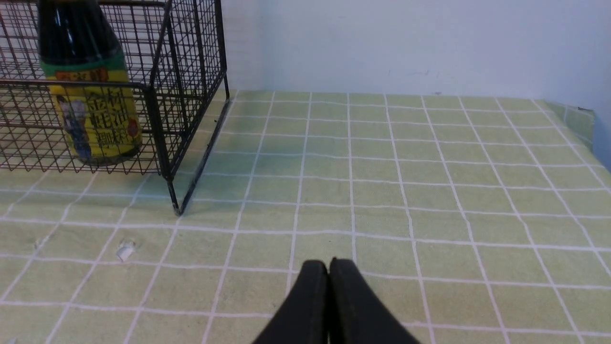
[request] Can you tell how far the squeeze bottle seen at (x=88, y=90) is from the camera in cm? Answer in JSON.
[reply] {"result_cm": 31.9}
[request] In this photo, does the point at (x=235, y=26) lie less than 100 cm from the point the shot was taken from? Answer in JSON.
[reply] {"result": true}
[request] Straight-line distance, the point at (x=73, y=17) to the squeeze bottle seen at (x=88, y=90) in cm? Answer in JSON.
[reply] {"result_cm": 5.0}
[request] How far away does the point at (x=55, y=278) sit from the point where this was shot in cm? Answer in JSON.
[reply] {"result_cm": 31.1}
